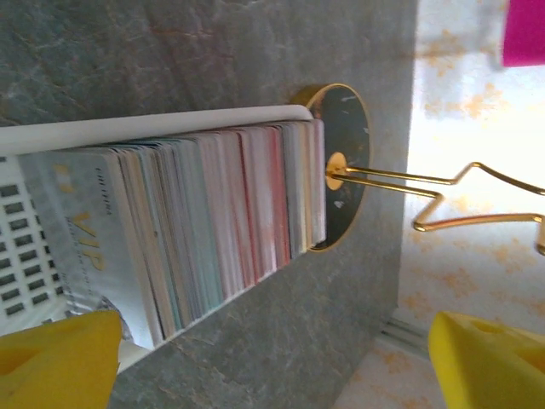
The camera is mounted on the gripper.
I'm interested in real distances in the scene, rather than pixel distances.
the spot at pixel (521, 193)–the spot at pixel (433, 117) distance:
15.9 centimeters
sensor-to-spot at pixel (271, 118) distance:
19.4 centimeters
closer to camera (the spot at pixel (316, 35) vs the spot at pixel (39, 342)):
The spot at pixel (39, 342)
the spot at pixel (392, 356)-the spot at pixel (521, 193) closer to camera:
The spot at pixel (521, 193)
